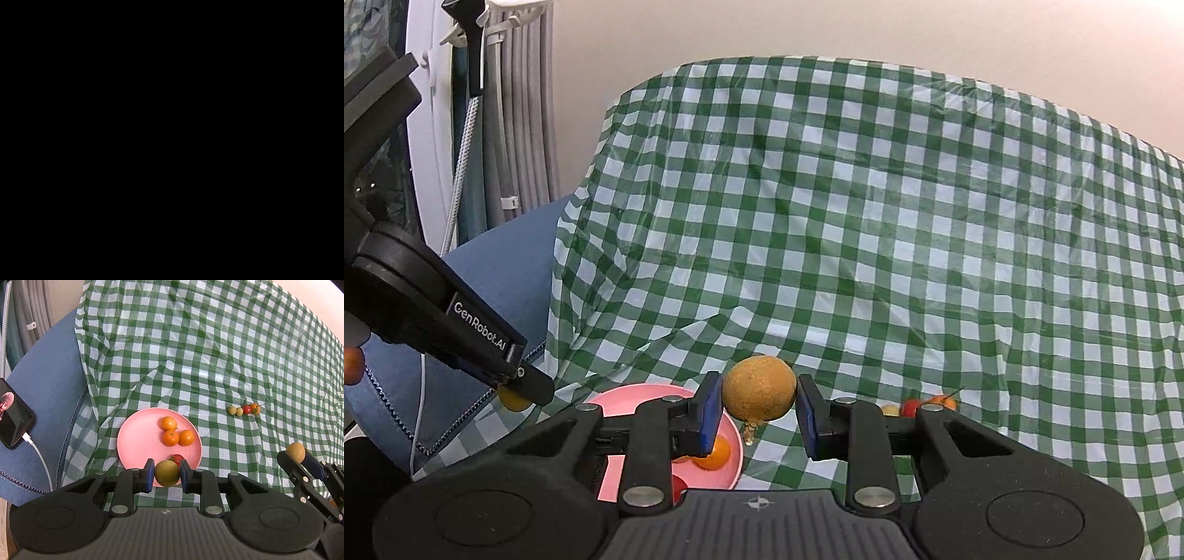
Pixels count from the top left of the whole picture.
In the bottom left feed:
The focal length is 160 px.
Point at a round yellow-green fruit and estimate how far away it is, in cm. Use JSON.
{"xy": [167, 475], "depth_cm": 12.3}
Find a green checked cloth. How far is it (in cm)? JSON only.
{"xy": [193, 355], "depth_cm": 52.6}
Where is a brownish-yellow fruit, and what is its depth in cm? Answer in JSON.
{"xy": [296, 452], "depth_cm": 13.3}
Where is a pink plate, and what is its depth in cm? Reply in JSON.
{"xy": [135, 444], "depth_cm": 36.5}
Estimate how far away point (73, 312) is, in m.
0.367
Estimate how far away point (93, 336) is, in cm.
35.6
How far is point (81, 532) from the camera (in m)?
0.040
